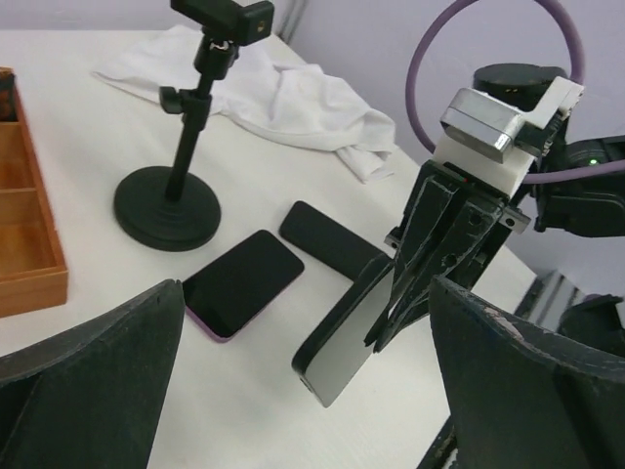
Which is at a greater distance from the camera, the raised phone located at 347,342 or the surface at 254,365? That's the surface at 254,365.
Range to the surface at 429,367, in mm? Approximately 475 mm.
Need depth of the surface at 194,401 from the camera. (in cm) The surface at 194,401 sits about 34.5 cm away.
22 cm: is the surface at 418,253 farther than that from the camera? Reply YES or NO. YES.
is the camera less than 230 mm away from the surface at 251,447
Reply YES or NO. NO.
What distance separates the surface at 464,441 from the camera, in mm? About 114 mm from the camera.
